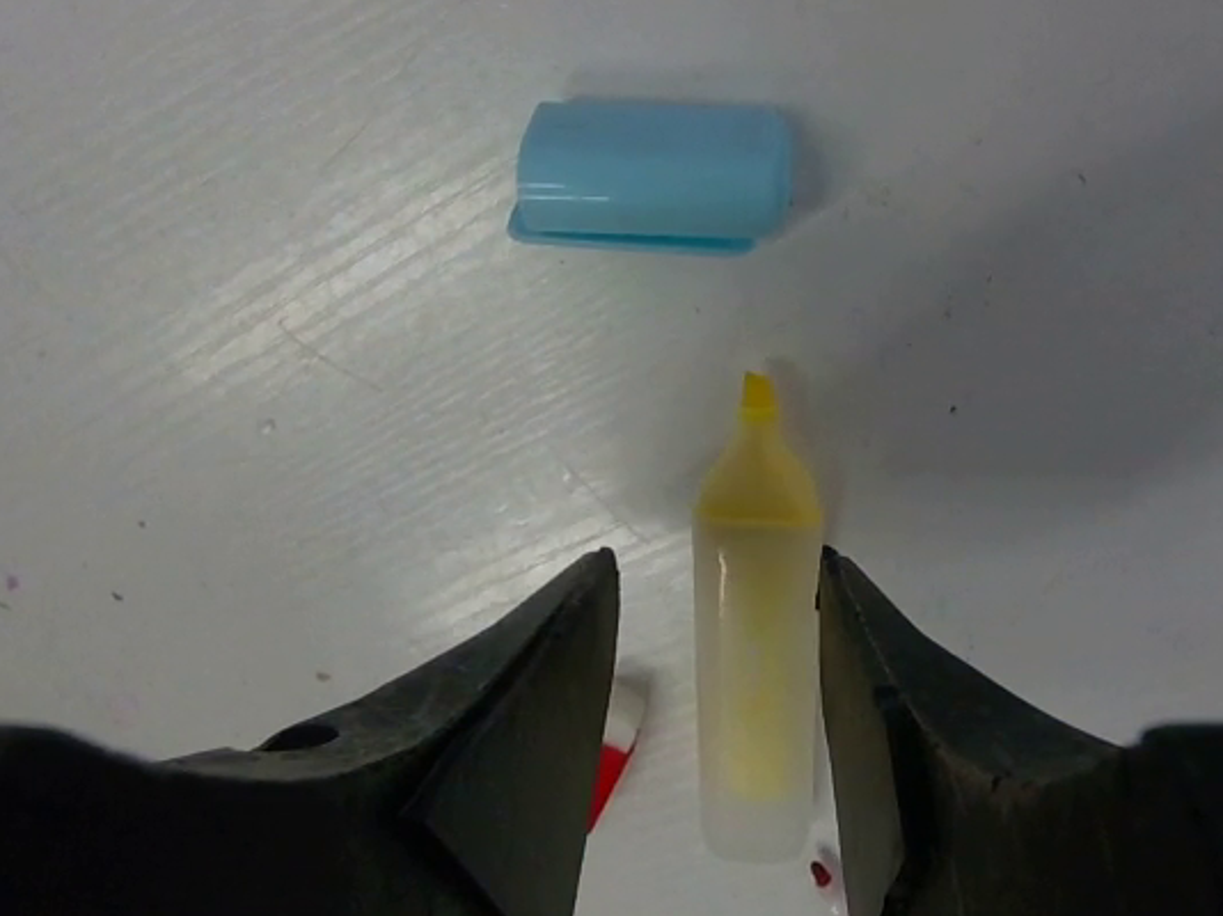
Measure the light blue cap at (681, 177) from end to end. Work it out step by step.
Physical size ≈ 4.0 cm
Edge pixels: (518, 170), (791, 182)
Apparent size = √((791 - 518)² + (182 - 170)²) = 273 px
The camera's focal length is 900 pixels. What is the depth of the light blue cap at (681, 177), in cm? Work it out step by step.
Distance = focal length · physical size / apparent size = 900 · 4.0 / 273 = 13.2 cm
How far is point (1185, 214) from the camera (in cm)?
14.9
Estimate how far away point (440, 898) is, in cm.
6.9
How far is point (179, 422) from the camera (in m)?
0.17
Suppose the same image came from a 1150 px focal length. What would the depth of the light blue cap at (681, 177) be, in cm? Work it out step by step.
Distance = focal length · physical size / apparent size = 1150 · 4.0 / 273 = 16.8 cm
